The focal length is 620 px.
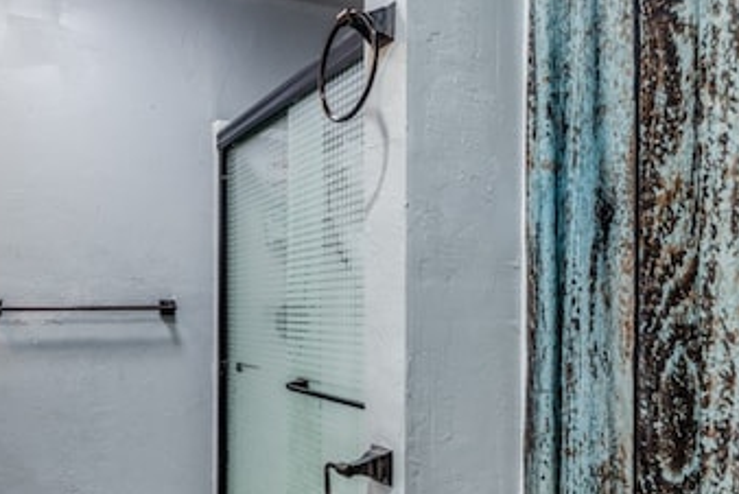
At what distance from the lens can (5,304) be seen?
2.03m

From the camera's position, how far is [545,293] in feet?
2.96

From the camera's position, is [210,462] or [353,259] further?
[210,462]

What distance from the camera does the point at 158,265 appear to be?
234 cm

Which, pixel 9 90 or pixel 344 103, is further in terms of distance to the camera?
pixel 9 90

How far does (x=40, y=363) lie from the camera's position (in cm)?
207

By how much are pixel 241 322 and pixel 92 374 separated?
582 millimetres

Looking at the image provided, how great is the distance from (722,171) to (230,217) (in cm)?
191

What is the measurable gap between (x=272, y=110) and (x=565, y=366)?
140 centimetres

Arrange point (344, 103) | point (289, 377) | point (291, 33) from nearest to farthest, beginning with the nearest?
point (344, 103) → point (289, 377) → point (291, 33)

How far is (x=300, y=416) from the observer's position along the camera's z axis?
6.09ft

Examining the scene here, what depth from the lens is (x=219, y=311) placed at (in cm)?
242

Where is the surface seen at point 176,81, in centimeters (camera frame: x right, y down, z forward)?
(-77, -64, 244)

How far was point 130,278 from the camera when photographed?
7.47 feet

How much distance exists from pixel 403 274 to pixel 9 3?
2.00 meters

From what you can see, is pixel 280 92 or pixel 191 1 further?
pixel 191 1

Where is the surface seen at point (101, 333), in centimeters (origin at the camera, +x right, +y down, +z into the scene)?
(-100, 32, 220)

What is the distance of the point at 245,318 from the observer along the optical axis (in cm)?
225

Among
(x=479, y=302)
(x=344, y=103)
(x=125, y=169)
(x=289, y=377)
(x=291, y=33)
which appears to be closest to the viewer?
(x=479, y=302)

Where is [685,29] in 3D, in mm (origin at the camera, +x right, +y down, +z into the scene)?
(356, -244, 784)

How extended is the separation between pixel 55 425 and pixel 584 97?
2034 millimetres

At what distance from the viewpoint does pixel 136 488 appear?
221cm

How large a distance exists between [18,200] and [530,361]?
1.92 meters
